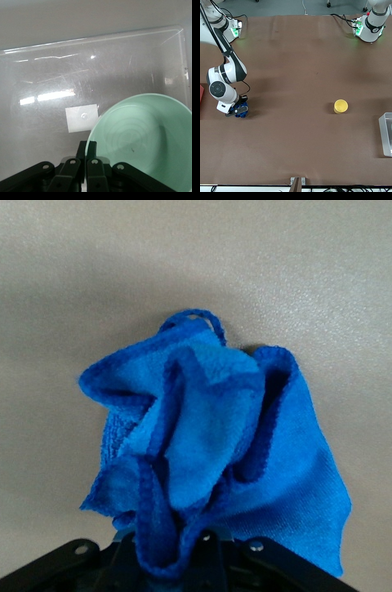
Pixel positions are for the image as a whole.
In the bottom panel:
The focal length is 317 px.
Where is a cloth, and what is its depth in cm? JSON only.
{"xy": [213, 445], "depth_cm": 11.1}
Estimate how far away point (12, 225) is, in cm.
12.9
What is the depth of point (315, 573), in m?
0.095
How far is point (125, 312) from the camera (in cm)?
13.9
